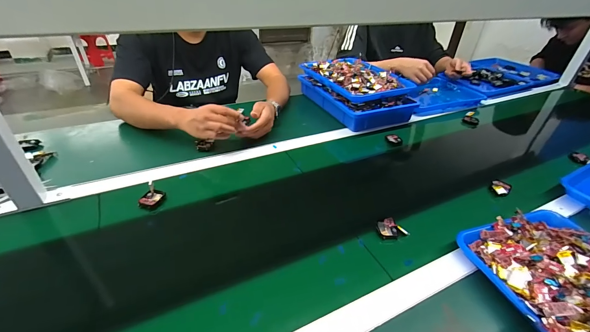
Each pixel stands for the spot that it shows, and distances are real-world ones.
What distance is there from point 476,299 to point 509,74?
51.85 inches

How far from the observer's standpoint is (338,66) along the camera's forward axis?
972mm

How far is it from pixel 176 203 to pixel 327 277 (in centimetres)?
33.6

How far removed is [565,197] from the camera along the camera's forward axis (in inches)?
23.42

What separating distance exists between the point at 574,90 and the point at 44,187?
1985 millimetres

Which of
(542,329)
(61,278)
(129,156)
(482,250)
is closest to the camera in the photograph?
(542,329)

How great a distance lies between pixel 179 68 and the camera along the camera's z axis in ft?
3.048

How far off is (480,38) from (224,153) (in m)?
2.149

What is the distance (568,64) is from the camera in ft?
4.055

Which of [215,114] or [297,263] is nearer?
[297,263]

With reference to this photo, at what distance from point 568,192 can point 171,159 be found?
993 mm

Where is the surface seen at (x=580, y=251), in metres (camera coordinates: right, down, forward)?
(0.430, 0.130, 0.426)

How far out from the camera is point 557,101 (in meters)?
1.374

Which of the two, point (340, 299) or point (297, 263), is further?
point (297, 263)

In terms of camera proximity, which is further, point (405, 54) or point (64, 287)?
point (405, 54)

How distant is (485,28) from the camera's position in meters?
1.936

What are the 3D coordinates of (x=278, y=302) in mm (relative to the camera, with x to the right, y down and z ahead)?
(-24, 193, 399)

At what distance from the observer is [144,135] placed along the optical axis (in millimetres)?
811

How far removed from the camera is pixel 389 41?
127.6cm

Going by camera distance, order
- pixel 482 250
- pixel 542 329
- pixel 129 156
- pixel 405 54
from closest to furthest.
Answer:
pixel 542 329 < pixel 482 250 < pixel 129 156 < pixel 405 54

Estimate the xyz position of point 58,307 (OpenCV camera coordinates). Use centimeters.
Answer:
(-48.0, 28.6, 57.3)

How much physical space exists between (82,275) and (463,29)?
2.368m

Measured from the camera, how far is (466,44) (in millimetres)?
2116
